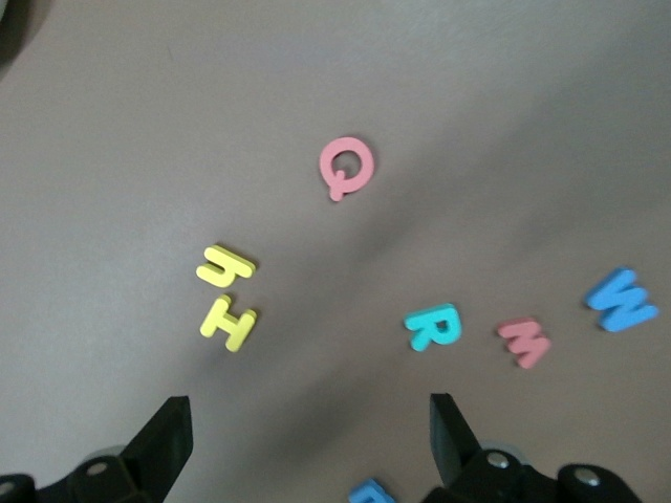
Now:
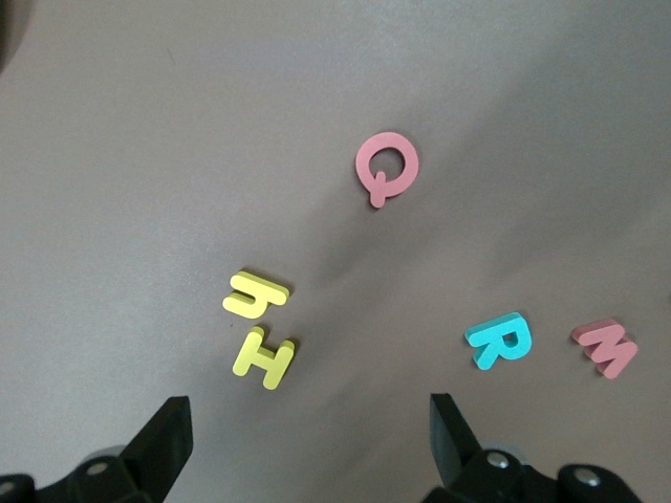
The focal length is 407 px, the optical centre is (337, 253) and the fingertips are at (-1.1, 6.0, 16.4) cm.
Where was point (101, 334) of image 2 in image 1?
[89, 290]
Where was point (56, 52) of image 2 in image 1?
[67, 44]
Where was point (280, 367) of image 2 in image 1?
[242, 332]
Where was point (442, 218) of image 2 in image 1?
[391, 216]
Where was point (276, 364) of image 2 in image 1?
[239, 329]
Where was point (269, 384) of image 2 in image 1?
[232, 346]
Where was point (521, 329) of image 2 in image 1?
[452, 318]
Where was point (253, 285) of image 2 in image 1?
[224, 258]
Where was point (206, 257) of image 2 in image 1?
[185, 230]
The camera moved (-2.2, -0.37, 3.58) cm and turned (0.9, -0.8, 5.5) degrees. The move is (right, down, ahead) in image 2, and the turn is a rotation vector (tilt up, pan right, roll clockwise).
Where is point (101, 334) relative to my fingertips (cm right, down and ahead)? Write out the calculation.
Same point in image 1: (89, 290)
Lens distortion: small
With the camera's turn undone = (89, 290) rotated by (-0.9, 0.8, -5.5) degrees = (101, 319)
Parallax in y = 319 - 334 = -15 px
Pixels from centre = 319 - 253 = 66 px
Depth = (focal length * move down - pixels from centre * move ahead) / parallax = (407 * (-0.37) - 66 * 3.58) / (-15) = (-150.59 - 236.28) / (-15) = -386.87 / (-15) = 25.8 cm
Right of the camera ~ -15.2 cm
Down from the camera ~ 5.2 cm
Offset = (right, down, depth) - fingertips = (-15.2, 5.2, 25.8) - (-1.1, 6.0, 16.4) = (-14.1, -0.8, 9.4) cm
If I closed now, would that point be between the fingertips? no
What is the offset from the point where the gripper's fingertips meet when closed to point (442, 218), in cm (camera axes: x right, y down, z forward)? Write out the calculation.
Same point in image 1: (391, 216)
Lens distortion: small
With the camera's turn undone = (391, 216) rotated by (-0.9, 0.8, -5.5) degrees = (393, 217)
Parallax in x = 393 - 442 = -49 px
Pixels from centre = 393 - 337 = 56 px
Depth = (focal length * move right - pixels from centre * move ahead) / parallax = (407 * (-2.2) - 56 * 3.58) / (-49) = (-895.4 - 200.48) / (-49) = -1095.88 / (-49) = 22.4 cm
Right of the camera = (x - centre x) * depth / focal length = (442 - 337) * 22.4 / 407 = 5.8 cm
Down from the camera = (y - centre y) * depth / focal length = (218 - 253) * 22.4 / 407 = -1.9 cm
Offset = (right, down, depth) - fingertips = (5.8, -1.9, 22.4) - (-1.1, 6.0, 16.4) = (6.9, -7.9, 6.0) cm
If I closed now, would that point be between the fingertips? no
